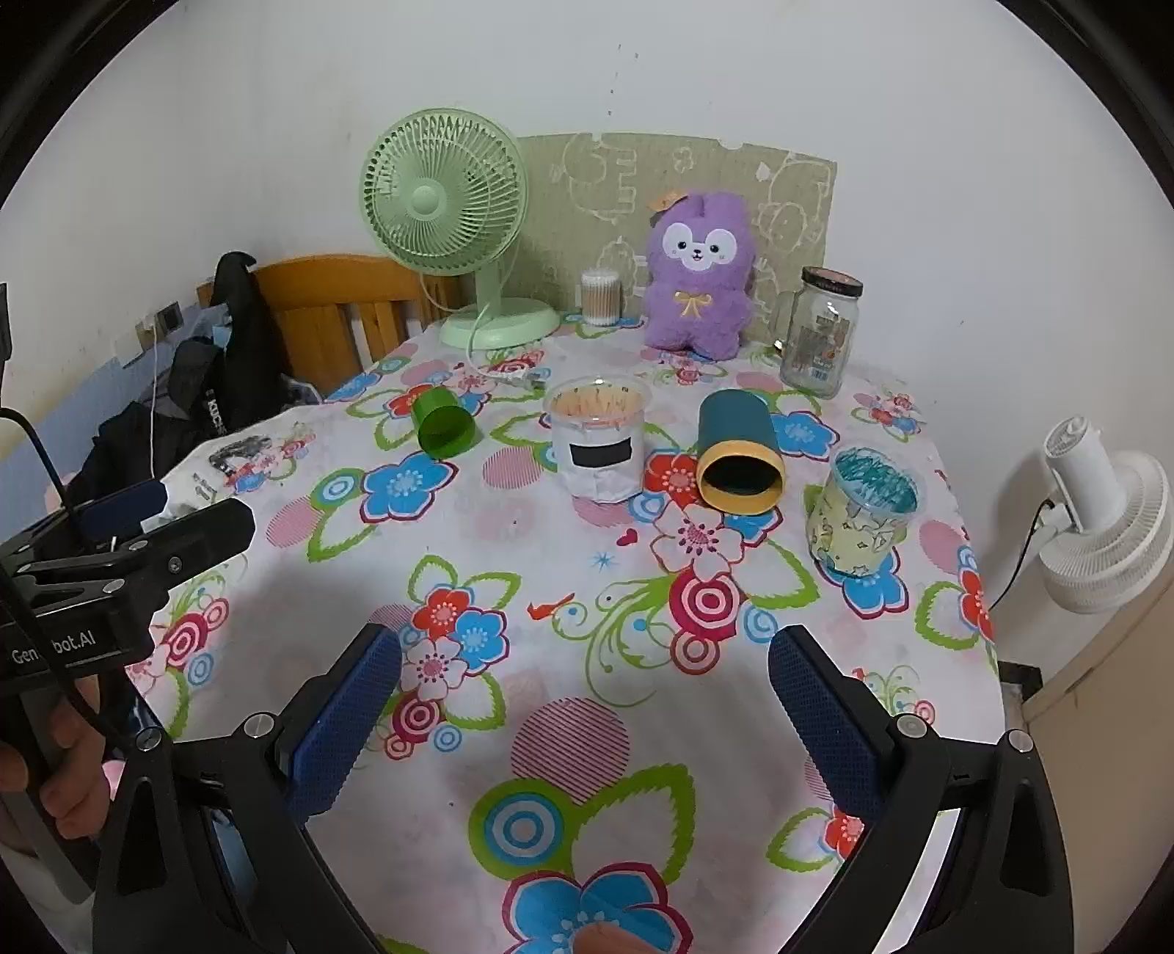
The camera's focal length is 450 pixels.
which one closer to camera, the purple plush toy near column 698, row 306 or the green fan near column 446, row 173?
green fan
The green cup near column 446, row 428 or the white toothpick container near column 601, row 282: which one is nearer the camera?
green cup
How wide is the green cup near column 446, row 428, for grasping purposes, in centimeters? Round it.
5
